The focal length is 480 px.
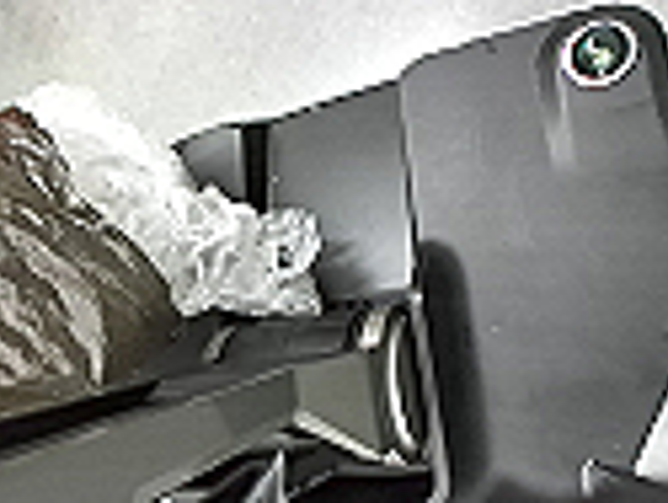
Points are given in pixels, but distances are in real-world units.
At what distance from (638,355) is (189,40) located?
92.2cm

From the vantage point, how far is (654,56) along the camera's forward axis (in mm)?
362

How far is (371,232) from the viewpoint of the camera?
1.628 ft

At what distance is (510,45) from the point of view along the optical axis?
1.374ft

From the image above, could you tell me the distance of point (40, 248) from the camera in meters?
0.34

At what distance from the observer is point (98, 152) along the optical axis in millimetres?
401

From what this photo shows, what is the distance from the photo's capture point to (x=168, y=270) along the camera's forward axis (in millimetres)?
394

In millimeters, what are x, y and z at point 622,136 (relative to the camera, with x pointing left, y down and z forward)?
(-229, -91, 367)

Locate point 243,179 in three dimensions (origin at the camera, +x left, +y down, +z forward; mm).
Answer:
(102, -82, 555)

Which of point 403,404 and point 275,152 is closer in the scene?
point 403,404

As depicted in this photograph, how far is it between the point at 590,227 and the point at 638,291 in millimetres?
60

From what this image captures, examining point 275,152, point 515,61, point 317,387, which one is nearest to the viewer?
point 317,387

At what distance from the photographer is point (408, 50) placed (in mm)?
750

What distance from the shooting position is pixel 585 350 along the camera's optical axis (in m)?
0.35

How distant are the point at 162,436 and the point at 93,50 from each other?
1.09 metres

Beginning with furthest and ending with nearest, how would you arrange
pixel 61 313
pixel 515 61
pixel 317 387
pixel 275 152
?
pixel 275 152, pixel 515 61, pixel 61 313, pixel 317 387

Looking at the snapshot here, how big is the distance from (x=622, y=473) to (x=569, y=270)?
29.9 centimetres

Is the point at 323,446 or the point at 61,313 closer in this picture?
the point at 323,446

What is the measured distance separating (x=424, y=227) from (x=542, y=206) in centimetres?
10.0

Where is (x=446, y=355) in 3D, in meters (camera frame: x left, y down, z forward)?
(-0.094, 0.087, 0.396)

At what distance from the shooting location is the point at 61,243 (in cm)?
35.0

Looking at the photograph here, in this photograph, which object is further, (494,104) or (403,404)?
(494,104)

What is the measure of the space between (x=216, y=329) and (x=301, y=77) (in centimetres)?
53.1
